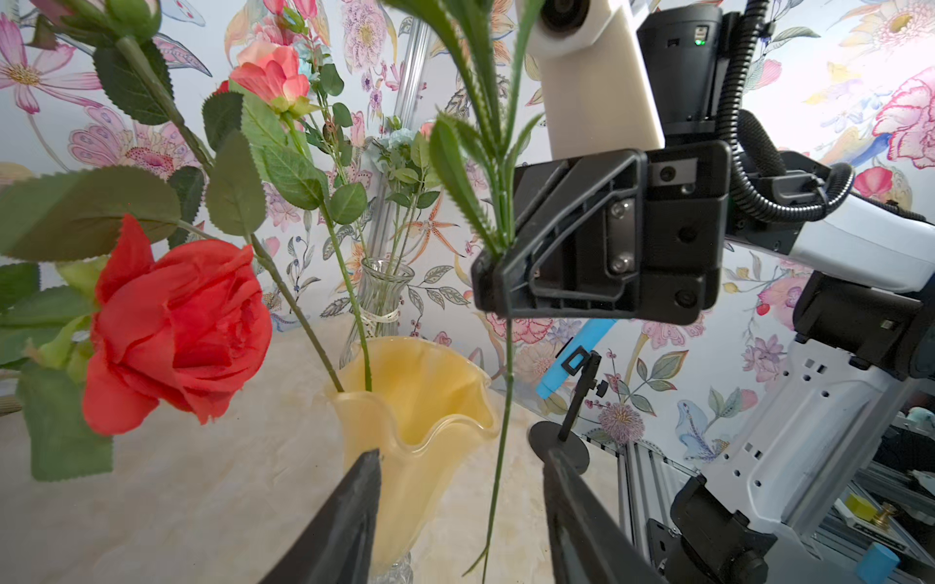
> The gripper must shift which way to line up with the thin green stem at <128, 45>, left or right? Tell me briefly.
I'm going with left.
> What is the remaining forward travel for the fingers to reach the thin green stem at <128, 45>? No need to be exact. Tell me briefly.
Roughly 12 centimetres.
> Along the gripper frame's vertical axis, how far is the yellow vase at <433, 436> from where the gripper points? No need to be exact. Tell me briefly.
It's 10 centimetres down in the gripper's frame.
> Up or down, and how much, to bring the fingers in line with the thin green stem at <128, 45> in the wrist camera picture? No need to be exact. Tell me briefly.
It's 11 centimetres up.
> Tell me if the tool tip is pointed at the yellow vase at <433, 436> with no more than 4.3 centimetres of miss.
no
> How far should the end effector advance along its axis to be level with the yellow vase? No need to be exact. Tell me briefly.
Around 9 centimetres forward.
